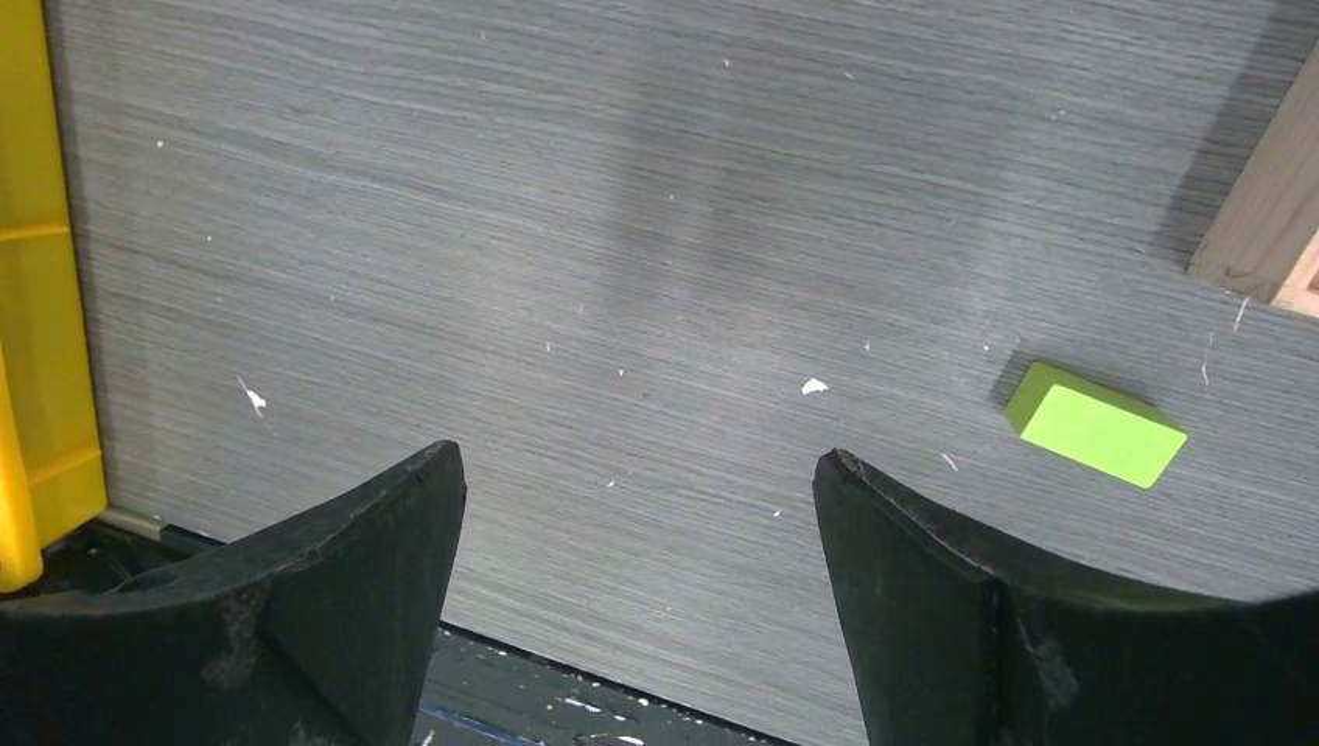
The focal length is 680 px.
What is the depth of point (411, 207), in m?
0.292
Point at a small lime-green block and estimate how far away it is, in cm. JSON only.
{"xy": [1083, 420], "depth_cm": 24.0}
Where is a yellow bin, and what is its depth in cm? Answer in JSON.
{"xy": [52, 477], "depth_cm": 34.6}
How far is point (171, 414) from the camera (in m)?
0.360
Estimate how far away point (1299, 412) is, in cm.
24.7
